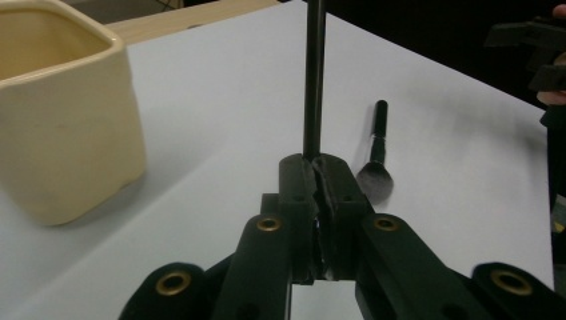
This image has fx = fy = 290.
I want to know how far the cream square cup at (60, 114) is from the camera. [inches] Approx. 5.6in.
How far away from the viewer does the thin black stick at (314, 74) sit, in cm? Approx. 10.8cm.
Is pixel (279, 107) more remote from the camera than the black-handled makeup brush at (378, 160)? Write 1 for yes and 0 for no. 1
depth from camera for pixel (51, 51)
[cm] Approx. 19.0cm.
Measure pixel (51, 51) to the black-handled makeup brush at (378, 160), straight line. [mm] Approx. 269mm.
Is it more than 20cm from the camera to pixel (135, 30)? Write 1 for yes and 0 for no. 1
